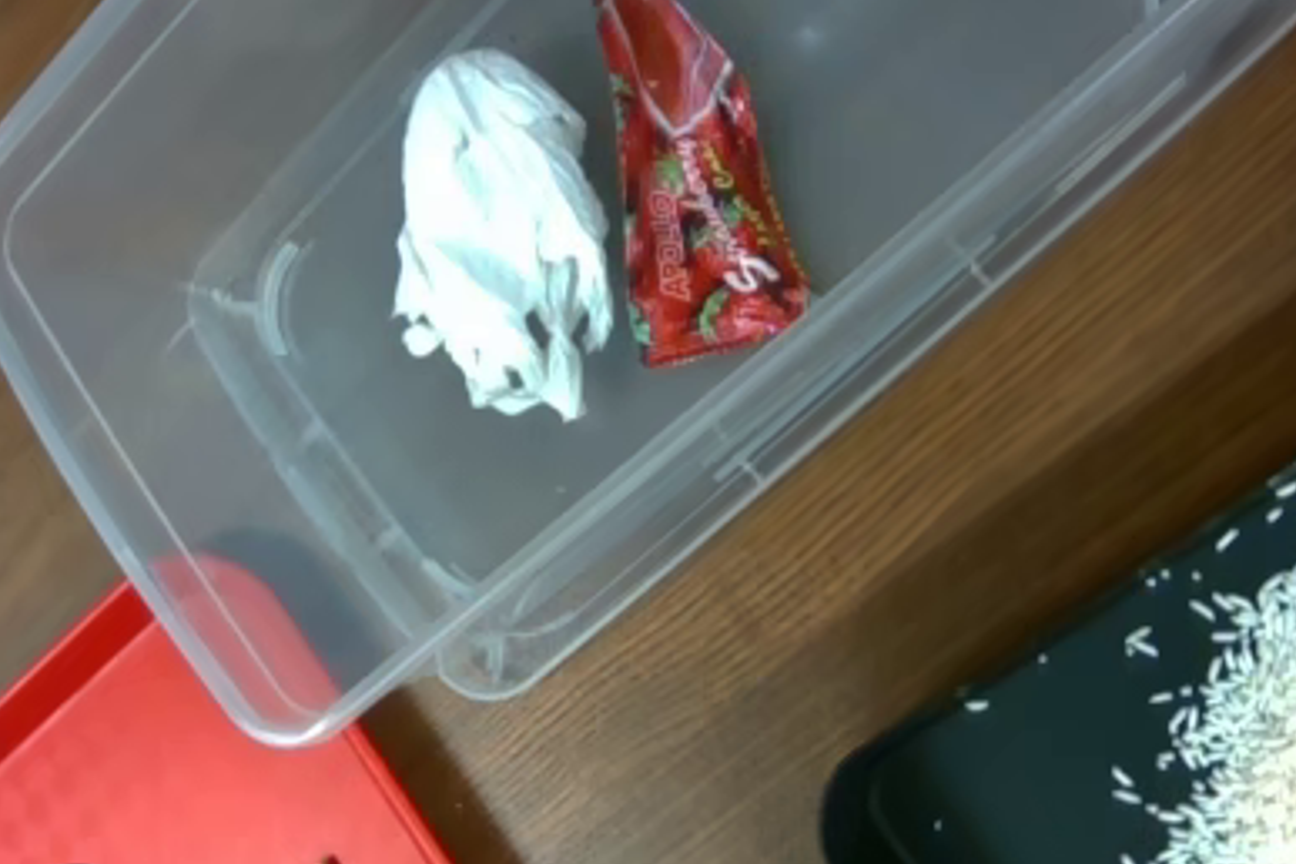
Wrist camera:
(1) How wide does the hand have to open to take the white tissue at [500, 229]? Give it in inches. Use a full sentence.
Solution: To fit around the white tissue at [500, 229], the fingers should spread 2.4 in.
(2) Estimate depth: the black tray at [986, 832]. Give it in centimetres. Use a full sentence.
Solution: Relative to the camera, the black tray at [986, 832] sits at a depth of 30.5 cm.
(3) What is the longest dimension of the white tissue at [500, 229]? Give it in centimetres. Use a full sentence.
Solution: From one end to the other, the white tissue at [500, 229] is roughly 10.2 cm.
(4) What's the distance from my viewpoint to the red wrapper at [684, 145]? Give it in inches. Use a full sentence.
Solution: The z-distance from the camera to the red wrapper at [684, 145] is 12.4 in.
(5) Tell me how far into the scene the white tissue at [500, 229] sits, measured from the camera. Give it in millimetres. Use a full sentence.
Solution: The white tissue at [500, 229] has a depth from the camera of 317 mm.
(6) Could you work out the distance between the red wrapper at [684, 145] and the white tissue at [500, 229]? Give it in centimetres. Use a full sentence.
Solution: The Euclidean distance from the red wrapper at [684, 145] to the white tissue at [500, 229] measures 5.9 cm.
